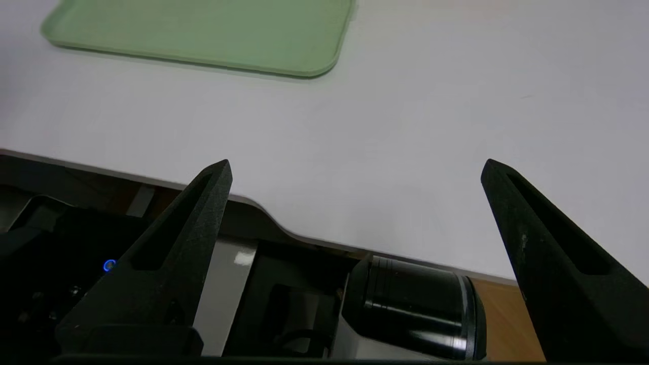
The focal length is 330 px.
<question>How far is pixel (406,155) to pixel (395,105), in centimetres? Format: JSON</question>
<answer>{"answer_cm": 6.2}</answer>
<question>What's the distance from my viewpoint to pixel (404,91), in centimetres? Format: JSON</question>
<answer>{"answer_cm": 34.6}</answer>
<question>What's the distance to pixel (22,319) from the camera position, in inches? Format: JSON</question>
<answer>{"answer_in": 11.2}</answer>
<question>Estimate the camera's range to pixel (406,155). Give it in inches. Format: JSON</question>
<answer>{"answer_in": 12.2}</answer>
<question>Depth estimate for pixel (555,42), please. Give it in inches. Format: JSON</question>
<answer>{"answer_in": 14.5}</answer>
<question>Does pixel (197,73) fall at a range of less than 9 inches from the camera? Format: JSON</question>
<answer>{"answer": false}</answer>
